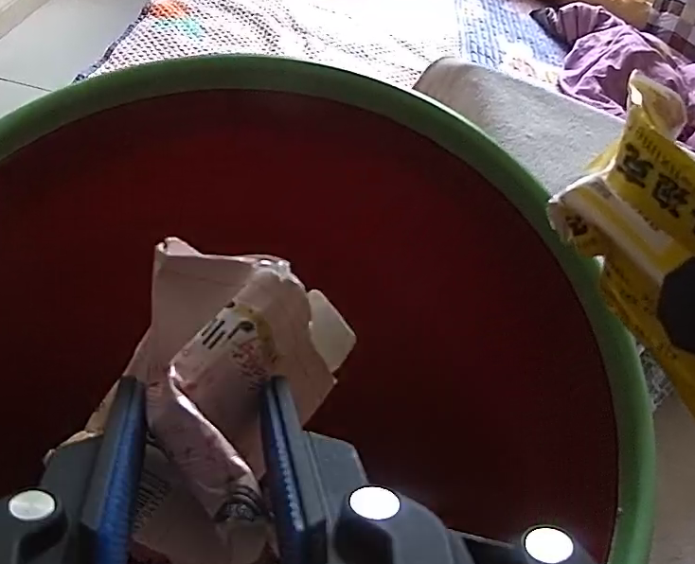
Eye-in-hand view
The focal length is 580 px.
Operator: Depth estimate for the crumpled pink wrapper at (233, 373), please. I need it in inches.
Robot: 4.0 in from the camera.
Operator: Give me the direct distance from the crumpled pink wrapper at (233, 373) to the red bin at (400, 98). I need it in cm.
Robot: Somewhere around 13.6 cm.
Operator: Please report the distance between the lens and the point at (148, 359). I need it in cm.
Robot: Roughly 10.4 cm from the viewpoint.
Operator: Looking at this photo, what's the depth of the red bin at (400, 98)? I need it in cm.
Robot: The red bin at (400, 98) sits about 20.2 cm away.
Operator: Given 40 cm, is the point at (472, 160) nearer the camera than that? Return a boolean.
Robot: True
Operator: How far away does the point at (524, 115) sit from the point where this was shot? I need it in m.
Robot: It's roughly 0.344 m from the lens.
